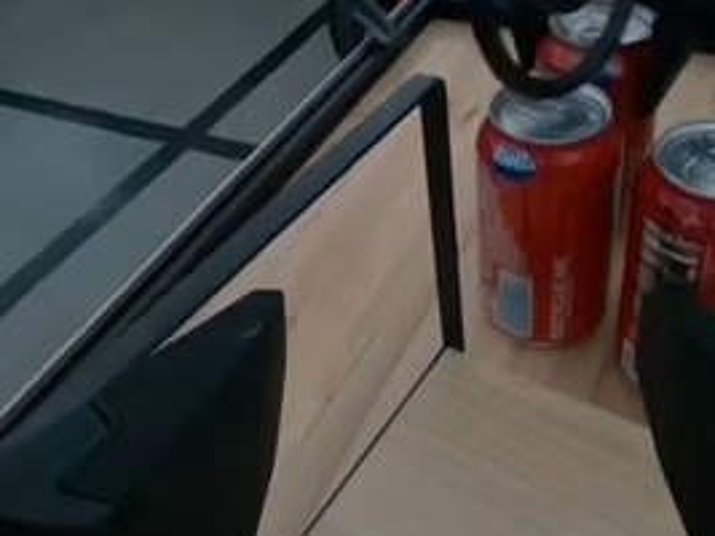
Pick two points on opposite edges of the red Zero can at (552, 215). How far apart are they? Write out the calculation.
True size ~ 5.9 cm
Endpoints: (480, 215), (611, 215)
Size in the image = 611 - 480 = 131 px
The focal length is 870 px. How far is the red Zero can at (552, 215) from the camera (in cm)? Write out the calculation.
Depth = focal length * true size / size in the image = 870 * 5.9 / 131 = 39.2 cm
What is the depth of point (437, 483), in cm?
32.7
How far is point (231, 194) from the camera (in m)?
0.53
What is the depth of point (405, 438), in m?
0.34
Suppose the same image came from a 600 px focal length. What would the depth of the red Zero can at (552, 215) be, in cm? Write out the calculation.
Depth = focal length * true size / size in the image = 600 * 5.9 / 131 = 27.0 cm
